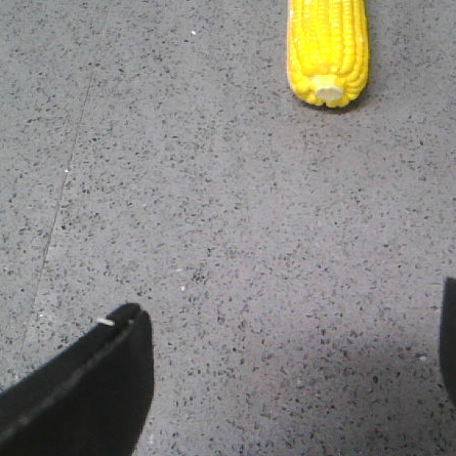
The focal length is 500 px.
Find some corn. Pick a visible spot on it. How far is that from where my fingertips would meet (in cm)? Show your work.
Where the fingertips would meet: at (302, 336), depth ≈ 11.7 cm
Corn: at (328, 25), depth ≈ 30.4 cm
Ahead = object depth - fingertip depth = 30.4 - 11.7 = 18.7 cm
Right of the fingertips ≈ 2.0 cm
Down from the fingertips ≈ -13.6 cm
Straight-line distance = √(ahead² + right² + down²) = √(18.7² + 2.0² + (-13.6)²) = 23.2 cm
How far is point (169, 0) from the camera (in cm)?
37.8
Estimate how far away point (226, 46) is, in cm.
35.6
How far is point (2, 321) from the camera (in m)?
0.26
